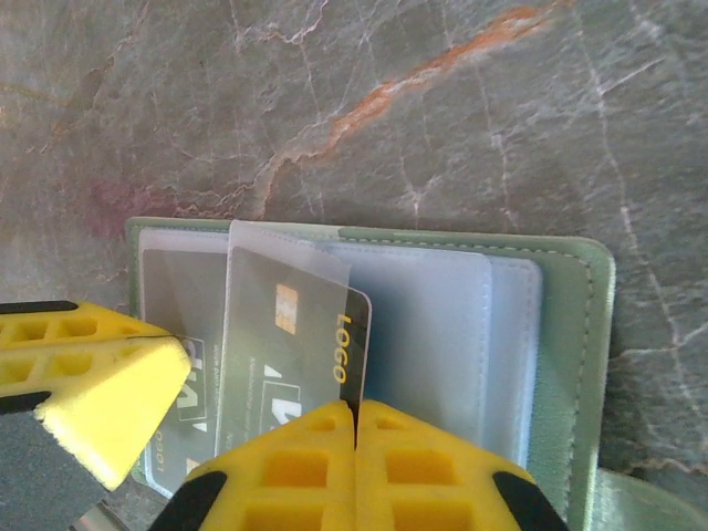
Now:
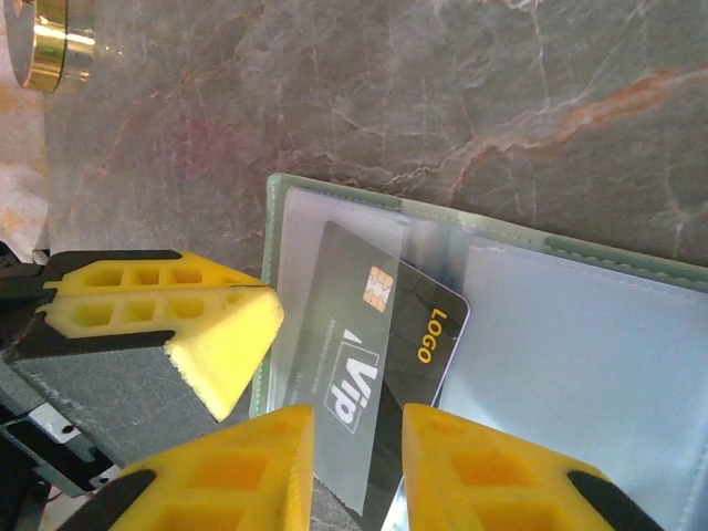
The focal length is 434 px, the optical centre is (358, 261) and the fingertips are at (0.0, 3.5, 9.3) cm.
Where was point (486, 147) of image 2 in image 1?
[283, 160]
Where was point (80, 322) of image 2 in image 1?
out of view
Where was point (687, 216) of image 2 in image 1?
[419, 195]
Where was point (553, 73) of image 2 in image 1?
[320, 92]
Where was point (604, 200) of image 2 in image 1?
[366, 192]
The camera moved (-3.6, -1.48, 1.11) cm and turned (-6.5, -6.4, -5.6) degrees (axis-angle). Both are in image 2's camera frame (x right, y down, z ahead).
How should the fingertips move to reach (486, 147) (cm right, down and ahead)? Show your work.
In image 1: (283, 160)
Lens distortion: small
With the camera's turn undone = (283, 160) rotated by (6.5, 6.4, 5.6) degrees = (343, 103)
Disparity in x = 343 - 486 = -143 px
Pixels from centre = 343 - 358 = -15 px
Depth = (focal length * move right - pixels from centre * move ahead) / disparity = (434 * (-3.6) - (-15) * 1.11) / (-143) = (-1562.4 - (-16.65)) / (-143) = -1545.75 / (-143) = 10.8 cm
Right of the camera = (x - centre x) * depth / focal length = (486 - 358) * 10.8 / 434 = 3.2 cm
Down from the camera = (y - centre y) * depth / focal length = (147 - 261) * 10.8 / 434 = -2.8 cm
From the fingertips = (right, down, depth) - fingertips = (3.2, -2.8, 10.8) - (0.0, 3.5, 9.3) = (3.2, -6.3, 1.5) cm
Would closing now pinch that exact spot? no
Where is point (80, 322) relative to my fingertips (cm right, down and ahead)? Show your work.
In image 1: out of view, so can't triangulate
Depth: about 11.7 cm
Right of the camera = (x - centre x) * depth / focal length = (80 - 358) * 11.7 / 434 = -7.5 cm
Down from the camera = (y - centre y) * depth / focal length = (322 - 261) * 11.7 / 434 = 1.6 cm
From the fingertips = (right, down, depth) - fingertips = (-7.5, 1.6, 11.7) - (0.0, 3.5, 9.3) = (-7.5, -1.9, 2.4) cm
Would closing now pinch that exact spot? no
